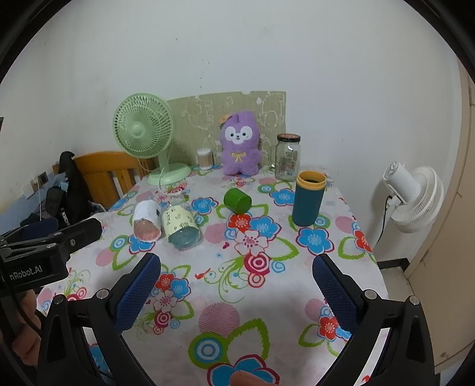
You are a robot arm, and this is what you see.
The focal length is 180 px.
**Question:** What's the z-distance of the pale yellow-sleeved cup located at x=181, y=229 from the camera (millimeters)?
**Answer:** 310 mm.

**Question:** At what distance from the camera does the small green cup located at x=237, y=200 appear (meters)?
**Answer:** It's 0.408 m away.

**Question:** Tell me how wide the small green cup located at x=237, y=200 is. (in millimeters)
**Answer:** Best guess: 66 mm.

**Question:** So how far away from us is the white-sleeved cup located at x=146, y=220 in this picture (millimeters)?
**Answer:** About 336 mm.

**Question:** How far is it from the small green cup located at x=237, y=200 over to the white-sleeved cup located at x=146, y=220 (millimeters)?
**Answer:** Best guess: 202 mm.

